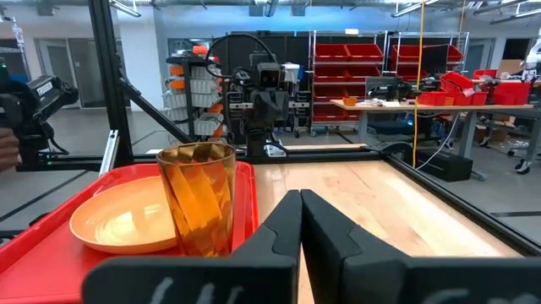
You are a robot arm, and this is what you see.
Tell me the distance from the viewpoint to the point at (336, 75).
a) 8.5 meters b) 4.1 meters
b)
Tell me the distance from the viewpoint to the point at (58, 70).
a) 2.2 meters b) 4.6 meters
b)
Tell me the distance from the viewpoint to the point at (172, 99).
a) 2.5 meters b) 5.4 meters
a)
Tell me the distance from the viewpoint to the point at (255, 13).
a) 4.9 meters b) 9.8 meters
a)
Tell me the distance from the viewpoint to the point at (439, 179).
a) 2.7 meters b) 1.3 meters
a)
Tell me the distance from the viewpoint to the point at (143, 35).
a) 4.9 meters b) 3.2 meters c) 1.3 meters d) 2.1 meters
a)
What is the depth value of the point at (100, 239)?
a) 0.4 meters b) 0.7 meters
a)
